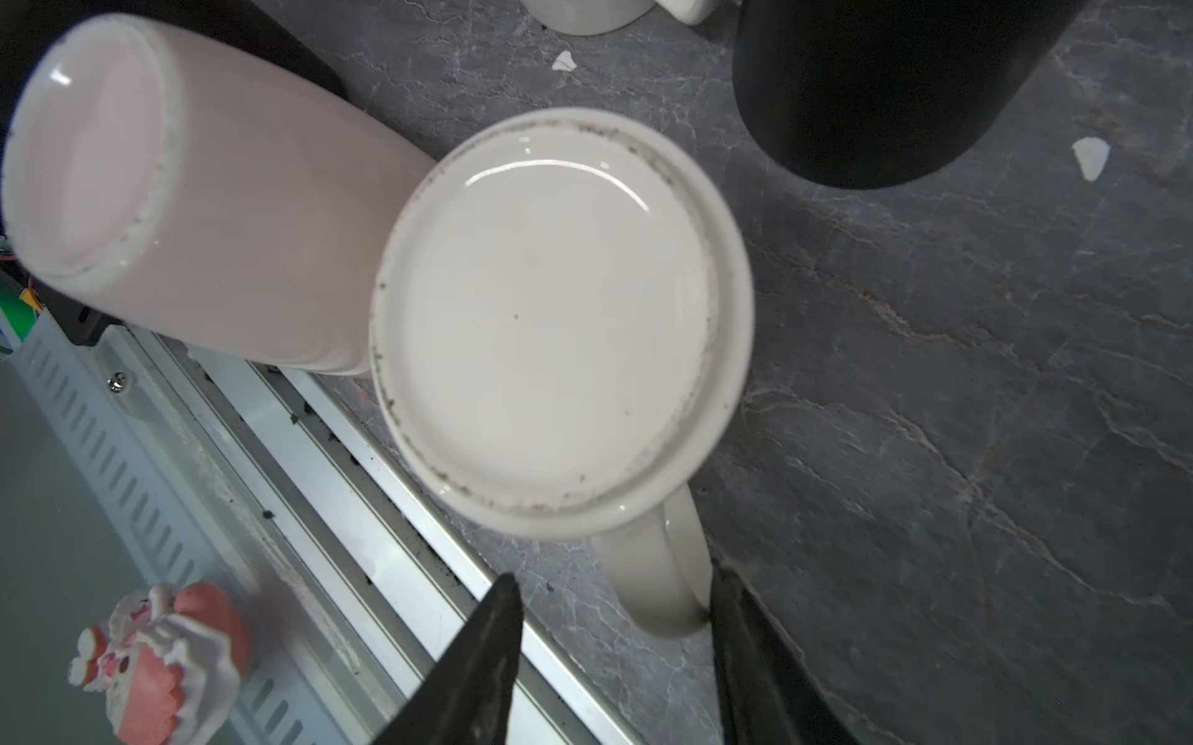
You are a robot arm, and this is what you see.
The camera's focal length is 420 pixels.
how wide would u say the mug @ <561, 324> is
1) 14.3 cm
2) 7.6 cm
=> 2
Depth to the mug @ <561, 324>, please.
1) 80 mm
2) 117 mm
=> 1
